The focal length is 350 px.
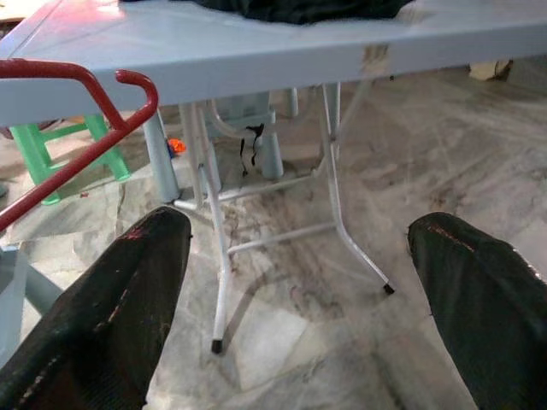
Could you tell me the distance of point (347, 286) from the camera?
0.993 m

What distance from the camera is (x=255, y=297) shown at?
972 millimetres

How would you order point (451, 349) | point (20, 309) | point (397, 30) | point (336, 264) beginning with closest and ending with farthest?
point (451, 349) → point (397, 30) → point (20, 309) → point (336, 264)

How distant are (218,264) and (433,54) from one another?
842mm

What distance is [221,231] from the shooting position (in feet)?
2.928

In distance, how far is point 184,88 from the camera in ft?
1.062

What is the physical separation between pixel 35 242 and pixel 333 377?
1.038 metres

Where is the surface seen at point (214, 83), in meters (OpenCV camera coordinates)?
(-0.058, -0.116, 0.329)

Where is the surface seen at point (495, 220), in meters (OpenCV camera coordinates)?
(0.758, 0.059, 1.172)

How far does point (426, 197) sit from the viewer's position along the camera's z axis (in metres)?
1.262

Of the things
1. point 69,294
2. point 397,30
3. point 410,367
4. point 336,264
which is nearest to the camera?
point 69,294

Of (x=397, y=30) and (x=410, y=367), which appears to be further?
(x=410, y=367)

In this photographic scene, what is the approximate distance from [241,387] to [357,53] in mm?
758

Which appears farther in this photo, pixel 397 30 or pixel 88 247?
pixel 88 247

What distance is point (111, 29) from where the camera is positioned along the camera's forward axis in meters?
0.384

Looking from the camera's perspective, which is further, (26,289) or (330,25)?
(26,289)

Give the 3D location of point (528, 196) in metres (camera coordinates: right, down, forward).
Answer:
(0.933, -0.025, 1.253)

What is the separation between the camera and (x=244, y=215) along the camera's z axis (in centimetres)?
121.7

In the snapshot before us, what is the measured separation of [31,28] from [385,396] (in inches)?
36.61

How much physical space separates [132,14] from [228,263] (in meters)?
0.628

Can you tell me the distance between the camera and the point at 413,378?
0.815 m

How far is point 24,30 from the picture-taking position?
15.03 inches

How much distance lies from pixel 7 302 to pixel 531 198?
157.5 centimetres
